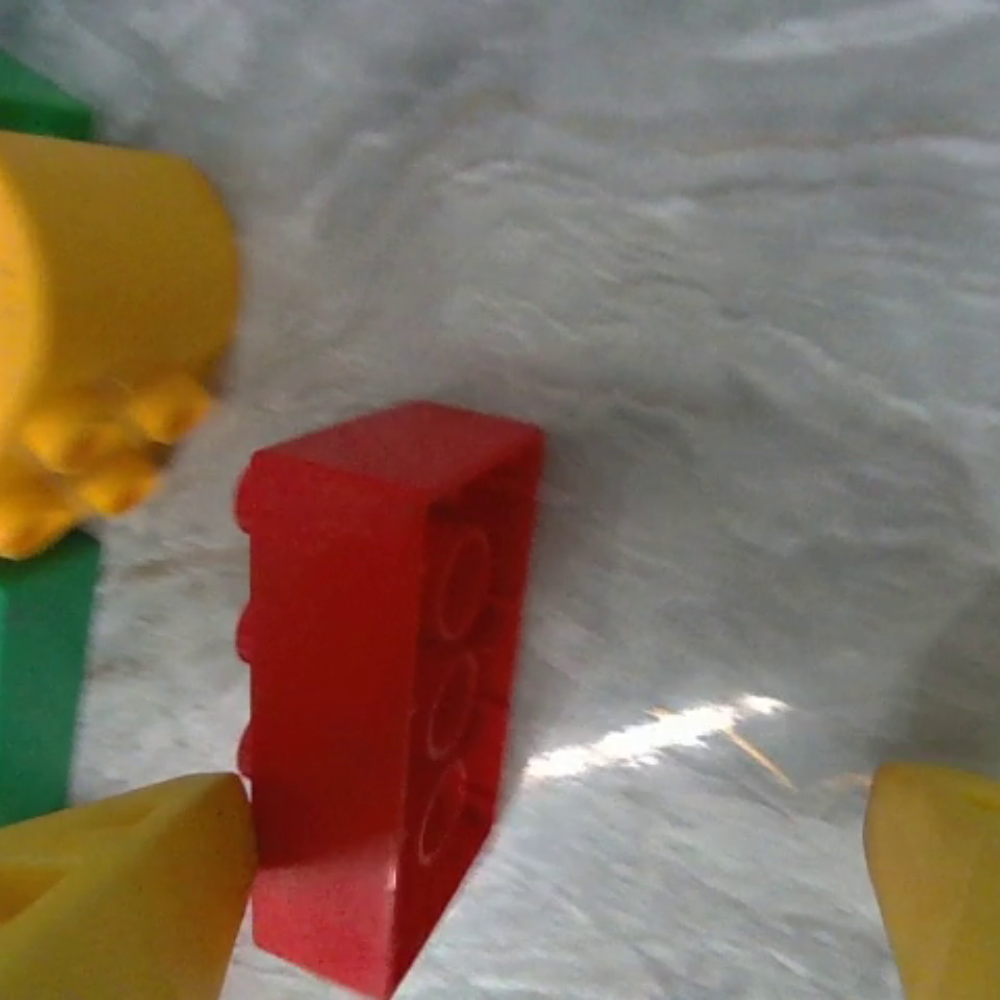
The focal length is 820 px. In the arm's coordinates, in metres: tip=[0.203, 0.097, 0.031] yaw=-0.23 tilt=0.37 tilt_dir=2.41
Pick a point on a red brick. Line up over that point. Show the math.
Red brick: pixel (384, 688)
Where the gripper would land: (608, 722)
Offset right in the picture: about -0.015 m
Offset up in the picture: about 0.019 m
Picture right, in the arm's axes = (cos(yaw), sin(yaw)) = (cos(-0.23), sin(-0.23)) = (0.974, -0.228)
Picture up, in the arm's axes = (-sin(yaw), cos(yaw)) = (0.228, 0.974)
Move = offset right * picture right + offset up * picture up = -0.015 * (0.974, -0.228) + 0.019 * (0.228, 0.974) = (-0.010, 0.022) m
Goal = tip + move = (0.203, 0.097) + (-0.010, 0.022) = (0.193, 0.119) m
Distance to move = sqrt((-0.010)^2 + 0.022^2) = 0.024 m
Lined up before the move (within 0.02 m)? 0.024 >= 0.02, so no
